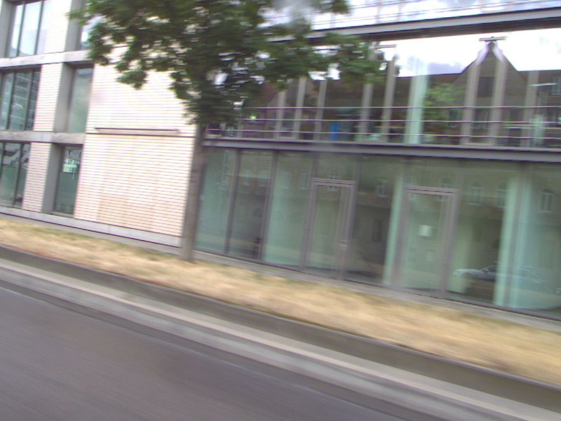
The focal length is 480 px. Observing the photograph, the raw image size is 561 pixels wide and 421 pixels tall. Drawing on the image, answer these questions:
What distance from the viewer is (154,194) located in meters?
18.3

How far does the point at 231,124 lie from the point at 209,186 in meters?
7.74

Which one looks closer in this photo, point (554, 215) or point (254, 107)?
point (254, 107)

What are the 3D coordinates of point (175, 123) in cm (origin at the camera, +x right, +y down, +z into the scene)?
(-407, -321, 1820)

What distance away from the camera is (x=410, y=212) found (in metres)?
15.2

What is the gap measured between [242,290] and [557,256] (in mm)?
12188

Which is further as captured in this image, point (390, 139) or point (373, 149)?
point (390, 139)

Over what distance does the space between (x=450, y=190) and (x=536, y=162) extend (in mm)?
2176

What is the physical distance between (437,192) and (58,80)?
1737 centimetres

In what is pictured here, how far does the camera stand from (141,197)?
61.1 ft

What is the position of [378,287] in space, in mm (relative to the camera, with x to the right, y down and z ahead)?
(2926, 2247, 14679)

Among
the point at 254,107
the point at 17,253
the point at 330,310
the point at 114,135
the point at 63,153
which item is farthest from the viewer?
the point at 63,153

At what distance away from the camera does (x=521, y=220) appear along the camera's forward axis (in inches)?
531

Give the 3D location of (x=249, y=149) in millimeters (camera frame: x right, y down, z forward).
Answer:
(-1139, -2105, 17200)

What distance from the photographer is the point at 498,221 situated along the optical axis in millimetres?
17880

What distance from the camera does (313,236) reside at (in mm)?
18333

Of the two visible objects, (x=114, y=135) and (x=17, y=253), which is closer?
(x=17, y=253)

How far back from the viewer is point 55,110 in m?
21.5

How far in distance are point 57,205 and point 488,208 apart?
18.3 metres

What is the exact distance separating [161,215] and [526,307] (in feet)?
40.5

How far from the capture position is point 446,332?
6.46m

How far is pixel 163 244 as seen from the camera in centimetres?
1792

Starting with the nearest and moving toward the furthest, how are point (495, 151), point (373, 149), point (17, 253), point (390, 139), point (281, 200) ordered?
point (17, 253) < point (495, 151) < point (373, 149) < point (281, 200) < point (390, 139)
